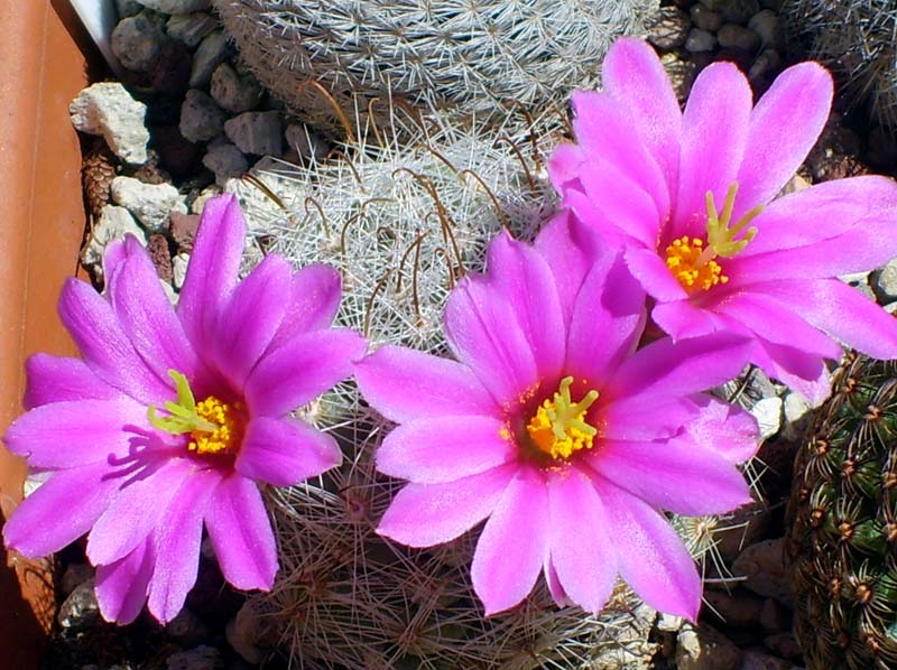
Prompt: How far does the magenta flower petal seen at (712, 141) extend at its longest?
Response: 21 mm

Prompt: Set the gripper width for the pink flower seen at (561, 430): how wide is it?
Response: 32 mm

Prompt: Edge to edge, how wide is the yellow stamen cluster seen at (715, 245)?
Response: 5 mm

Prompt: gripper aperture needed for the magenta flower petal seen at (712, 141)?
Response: 6 mm

